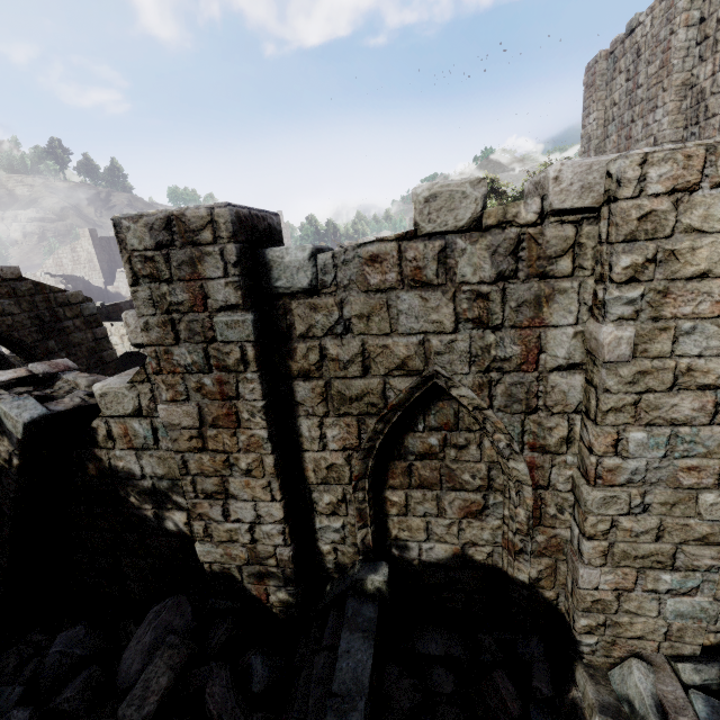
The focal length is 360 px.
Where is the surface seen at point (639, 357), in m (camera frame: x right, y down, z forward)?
(2.47, -0.02, 3.18)

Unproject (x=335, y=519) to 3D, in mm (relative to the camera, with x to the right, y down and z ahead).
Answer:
(-316, 2078, 4699)

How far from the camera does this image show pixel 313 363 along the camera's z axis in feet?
13.4

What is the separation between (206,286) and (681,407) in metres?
4.63

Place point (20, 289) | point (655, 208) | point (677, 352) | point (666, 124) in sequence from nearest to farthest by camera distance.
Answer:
point (655, 208), point (677, 352), point (666, 124), point (20, 289)

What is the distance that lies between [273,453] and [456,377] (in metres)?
2.24

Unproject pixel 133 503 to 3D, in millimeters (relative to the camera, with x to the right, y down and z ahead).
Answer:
(-3262, 2064, 5180)

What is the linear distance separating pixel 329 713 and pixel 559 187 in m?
5.29

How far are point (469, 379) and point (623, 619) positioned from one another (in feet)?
10.5

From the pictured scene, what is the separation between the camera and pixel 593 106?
14.3 m

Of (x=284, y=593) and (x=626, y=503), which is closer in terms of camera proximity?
(x=626, y=503)

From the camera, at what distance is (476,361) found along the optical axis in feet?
12.4

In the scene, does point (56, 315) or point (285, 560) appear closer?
point (285, 560)

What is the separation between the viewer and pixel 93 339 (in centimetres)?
1337

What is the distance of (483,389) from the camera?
3861 millimetres

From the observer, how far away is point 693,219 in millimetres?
2822

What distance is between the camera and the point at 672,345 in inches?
122

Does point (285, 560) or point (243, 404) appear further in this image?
point (285, 560)

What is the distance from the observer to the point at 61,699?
4148mm

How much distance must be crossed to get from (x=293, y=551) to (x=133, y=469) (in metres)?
2.51

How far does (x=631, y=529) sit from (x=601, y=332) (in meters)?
2.13

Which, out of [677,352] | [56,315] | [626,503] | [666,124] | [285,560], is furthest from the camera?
[56,315]

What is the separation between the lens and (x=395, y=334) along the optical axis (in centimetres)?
384
